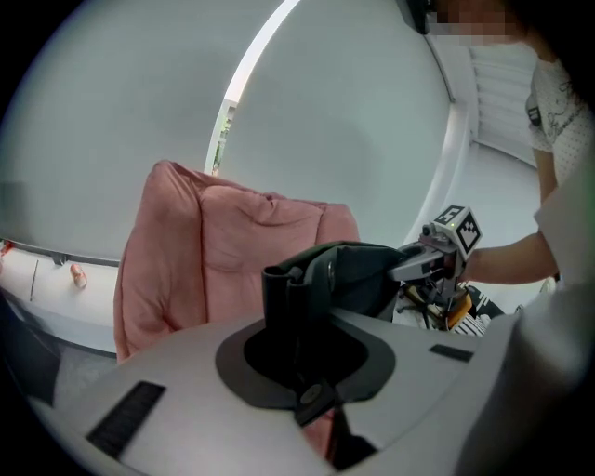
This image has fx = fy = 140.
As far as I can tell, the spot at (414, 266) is 17.9 centimetres from the camera.
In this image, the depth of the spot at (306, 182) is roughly 53.0 centimetres.
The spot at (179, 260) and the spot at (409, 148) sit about 124.3 centimetres from each other.
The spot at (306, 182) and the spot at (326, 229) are 20.2 centimetres apart.
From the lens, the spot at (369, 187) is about 69.3 centimetres away.
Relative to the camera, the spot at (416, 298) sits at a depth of 150.0 centimetres.
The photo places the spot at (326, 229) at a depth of 49.2 centimetres.
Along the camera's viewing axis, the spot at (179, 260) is 21.7 centimetres out.
